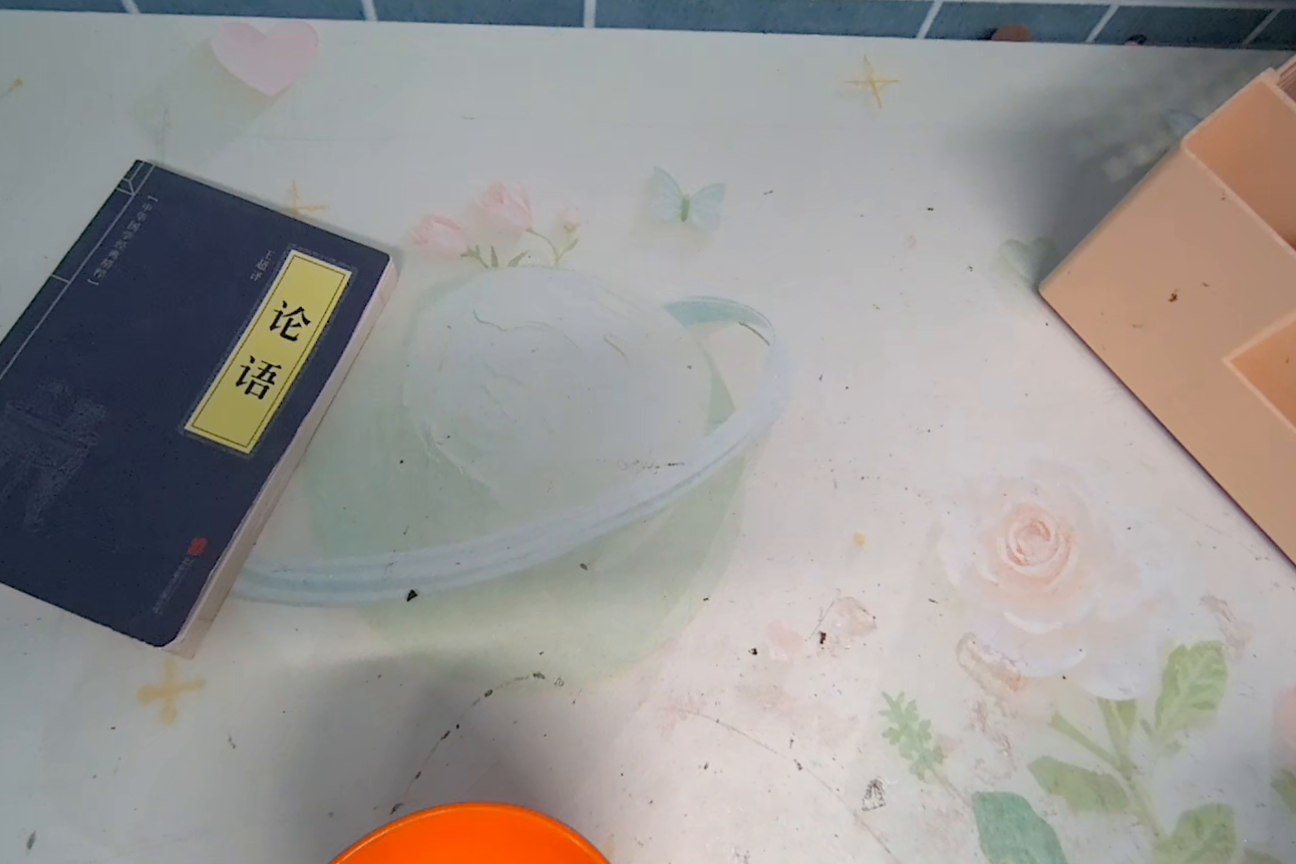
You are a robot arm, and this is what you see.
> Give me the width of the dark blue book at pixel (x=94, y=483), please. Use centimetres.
13.4 cm wide.
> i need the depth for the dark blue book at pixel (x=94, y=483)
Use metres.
Depth: 0.267 m.
